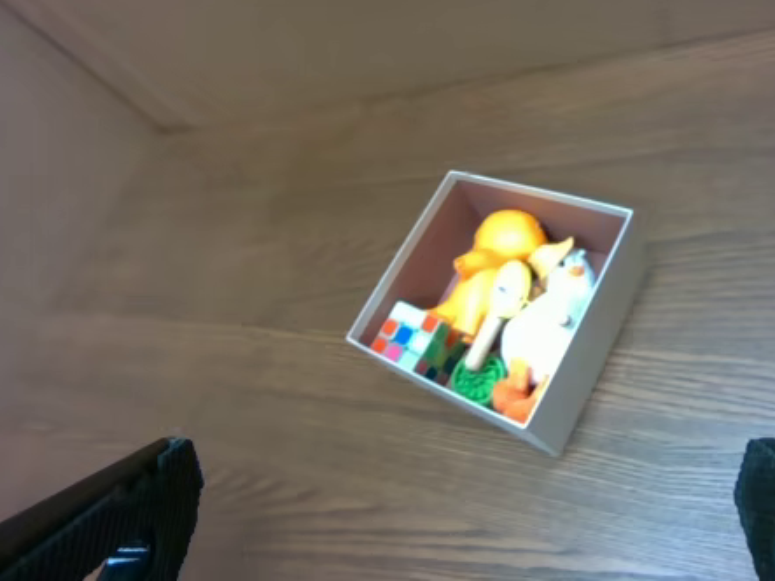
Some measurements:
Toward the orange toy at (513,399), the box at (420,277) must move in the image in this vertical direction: down.
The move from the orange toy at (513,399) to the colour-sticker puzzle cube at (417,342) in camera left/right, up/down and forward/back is 8.2 cm left, 4.1 cm up and 4.6 cm forward.
